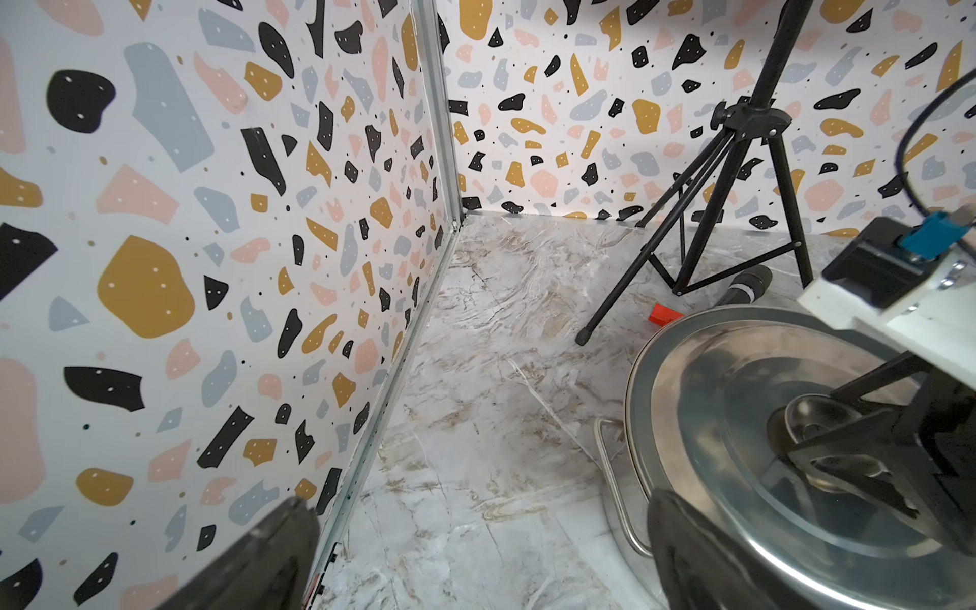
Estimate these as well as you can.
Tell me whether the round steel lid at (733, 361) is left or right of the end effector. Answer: right
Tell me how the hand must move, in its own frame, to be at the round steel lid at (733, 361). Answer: right by 20.9 cm; down by 7.1 cm; forward by 17.6 cm
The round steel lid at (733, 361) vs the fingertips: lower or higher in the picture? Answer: higher
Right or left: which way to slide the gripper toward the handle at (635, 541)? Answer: right
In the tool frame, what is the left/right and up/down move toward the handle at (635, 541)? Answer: right by 10.6 cm; down by 14.7 cm
